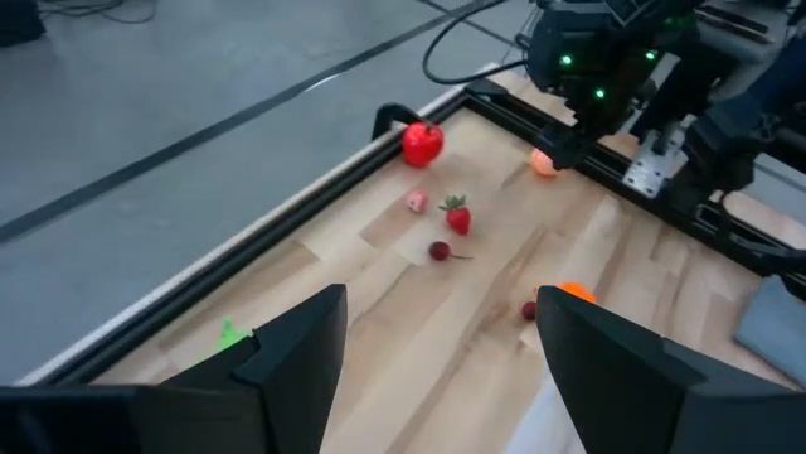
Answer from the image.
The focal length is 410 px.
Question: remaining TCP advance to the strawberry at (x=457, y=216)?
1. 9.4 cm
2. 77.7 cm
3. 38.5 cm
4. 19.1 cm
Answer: 3. 38.5 cm

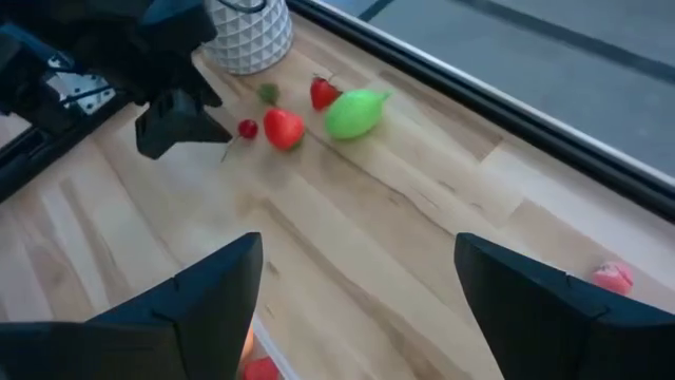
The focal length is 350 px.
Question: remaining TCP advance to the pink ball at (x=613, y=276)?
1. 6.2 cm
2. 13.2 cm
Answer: 2. 13.2 cm

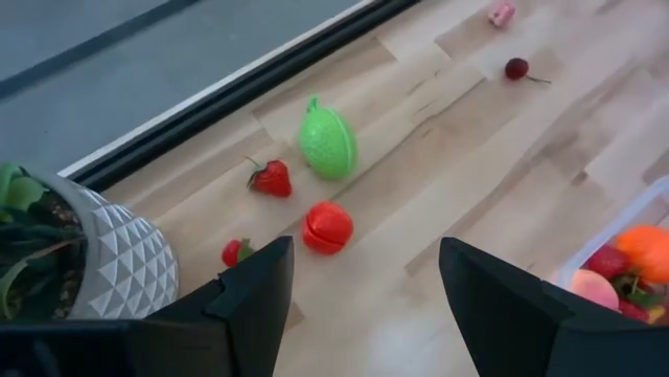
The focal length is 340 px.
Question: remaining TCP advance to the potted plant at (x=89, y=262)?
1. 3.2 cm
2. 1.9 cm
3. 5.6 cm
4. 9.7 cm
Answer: 3. 5.6 cm

